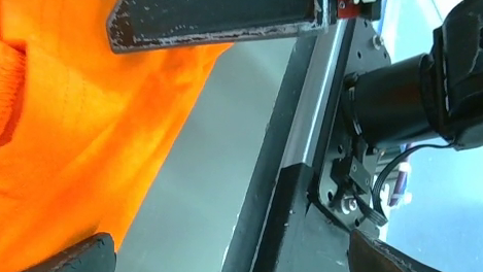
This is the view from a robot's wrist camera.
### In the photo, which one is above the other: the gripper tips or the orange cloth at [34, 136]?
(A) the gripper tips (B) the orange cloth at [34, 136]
B

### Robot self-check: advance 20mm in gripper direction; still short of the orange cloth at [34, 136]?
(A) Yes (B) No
B

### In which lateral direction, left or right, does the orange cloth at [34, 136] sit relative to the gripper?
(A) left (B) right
A

